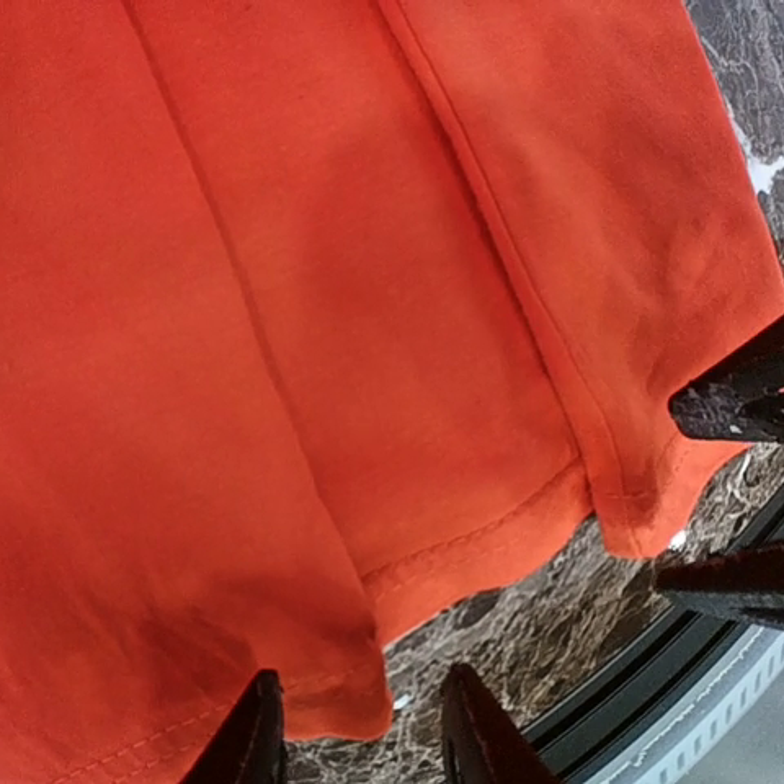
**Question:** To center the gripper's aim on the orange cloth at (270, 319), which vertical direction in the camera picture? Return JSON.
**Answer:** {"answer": "up"}

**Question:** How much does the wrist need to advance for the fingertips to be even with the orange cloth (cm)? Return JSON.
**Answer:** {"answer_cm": 2.8}

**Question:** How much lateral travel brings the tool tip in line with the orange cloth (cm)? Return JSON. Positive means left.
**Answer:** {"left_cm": 1.6}

